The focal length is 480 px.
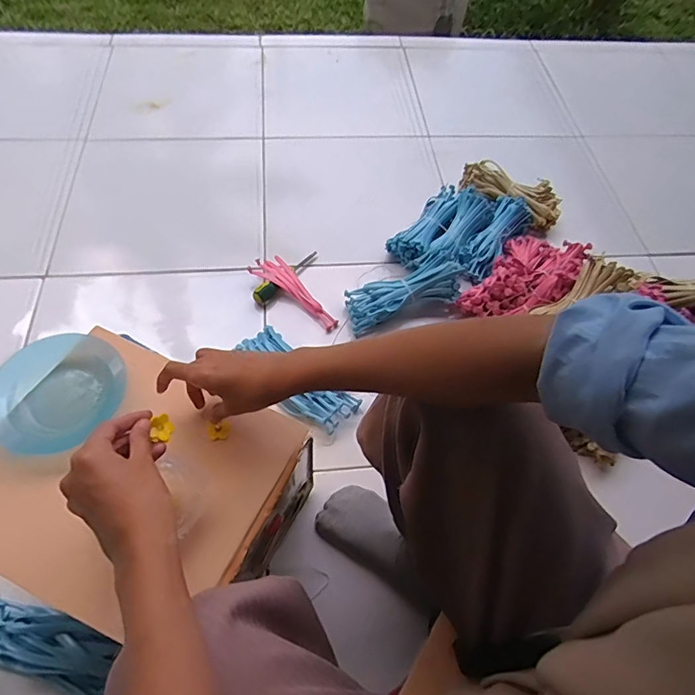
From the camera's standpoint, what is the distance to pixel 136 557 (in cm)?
29.1

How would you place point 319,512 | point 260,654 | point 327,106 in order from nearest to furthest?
point 260,654 → point 319,512 → point 327,106

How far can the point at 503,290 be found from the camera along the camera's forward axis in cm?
78.8

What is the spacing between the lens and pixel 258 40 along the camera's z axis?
4.147 feet

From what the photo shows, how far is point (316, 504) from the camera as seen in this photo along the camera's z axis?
689 millimetres

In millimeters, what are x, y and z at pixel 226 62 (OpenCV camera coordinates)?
(-316, -745, 1251)

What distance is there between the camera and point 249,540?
43.7cm

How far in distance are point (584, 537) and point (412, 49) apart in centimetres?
134.0

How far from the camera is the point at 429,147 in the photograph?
1089mm

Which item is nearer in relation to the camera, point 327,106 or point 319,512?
point 319,512

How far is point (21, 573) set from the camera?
0.413 metres

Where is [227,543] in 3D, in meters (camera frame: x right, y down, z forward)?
(-0.108, 0.176, 0.430)

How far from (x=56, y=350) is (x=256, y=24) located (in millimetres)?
1736

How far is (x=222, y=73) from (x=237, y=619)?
1348 mm

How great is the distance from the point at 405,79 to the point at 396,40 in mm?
96

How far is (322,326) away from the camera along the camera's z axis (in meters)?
0.841

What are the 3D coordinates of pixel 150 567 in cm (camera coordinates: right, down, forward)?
(-11.8, 13.2, 28.7)

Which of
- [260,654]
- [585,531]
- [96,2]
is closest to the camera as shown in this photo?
[260,654]

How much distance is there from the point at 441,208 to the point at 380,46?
0.593 m

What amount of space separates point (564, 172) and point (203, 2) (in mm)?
1450

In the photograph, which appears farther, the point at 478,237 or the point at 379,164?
the point at 379,164

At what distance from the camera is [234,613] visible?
32.6 centimetres
